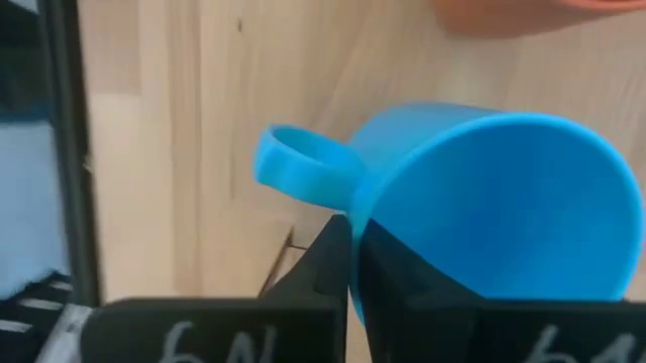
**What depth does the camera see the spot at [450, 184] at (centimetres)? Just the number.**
14.8

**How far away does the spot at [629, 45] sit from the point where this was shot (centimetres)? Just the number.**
19.3

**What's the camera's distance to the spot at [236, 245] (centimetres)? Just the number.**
25.7

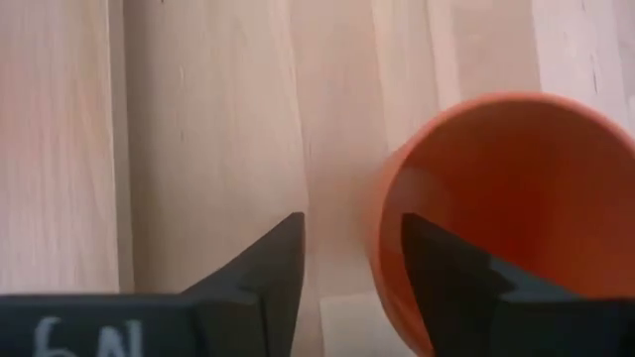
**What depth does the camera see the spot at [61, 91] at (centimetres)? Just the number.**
13.5

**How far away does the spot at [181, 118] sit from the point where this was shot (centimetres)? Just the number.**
17.3

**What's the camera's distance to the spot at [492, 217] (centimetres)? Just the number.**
14.7

